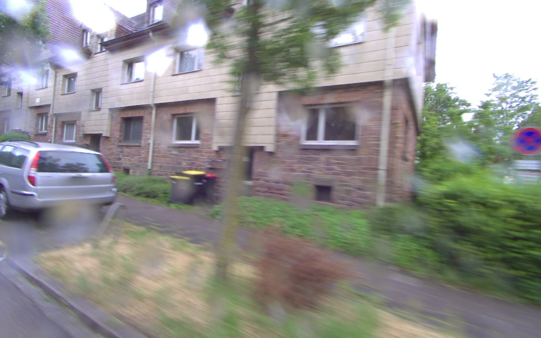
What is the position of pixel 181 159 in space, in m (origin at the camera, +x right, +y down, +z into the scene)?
(-3.66, -0.69, 11.23)

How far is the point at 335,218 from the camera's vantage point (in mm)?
6480

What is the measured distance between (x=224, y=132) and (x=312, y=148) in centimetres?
335

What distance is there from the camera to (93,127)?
1434cm

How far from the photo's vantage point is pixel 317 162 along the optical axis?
27.0ft

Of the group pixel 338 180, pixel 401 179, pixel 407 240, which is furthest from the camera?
pixel 401 179

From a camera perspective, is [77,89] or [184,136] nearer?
[184,136]

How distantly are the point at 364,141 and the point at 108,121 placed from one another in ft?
40.8

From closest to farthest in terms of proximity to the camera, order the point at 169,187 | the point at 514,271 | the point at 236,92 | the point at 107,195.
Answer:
the point at 236,92 < the point at 514,271 < the point at 107,195 < the point at 169,187

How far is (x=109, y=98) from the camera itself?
540 inches

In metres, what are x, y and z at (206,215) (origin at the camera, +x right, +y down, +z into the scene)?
(-1.78, 1.02, 7.56)

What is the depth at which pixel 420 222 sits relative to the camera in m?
5.65

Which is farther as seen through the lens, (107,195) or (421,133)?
(421,133)

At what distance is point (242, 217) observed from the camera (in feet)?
22.7

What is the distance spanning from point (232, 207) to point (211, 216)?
4.62 metres

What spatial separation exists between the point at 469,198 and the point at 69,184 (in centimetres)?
714

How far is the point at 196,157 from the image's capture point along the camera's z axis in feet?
35.2

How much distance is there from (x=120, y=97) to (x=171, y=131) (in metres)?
3.75

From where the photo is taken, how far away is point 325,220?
6230 millimetres

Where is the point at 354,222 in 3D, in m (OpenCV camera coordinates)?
(1.84, 0.98, 6.16)

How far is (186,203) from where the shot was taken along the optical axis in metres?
9.11

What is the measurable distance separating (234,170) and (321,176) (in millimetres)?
5413
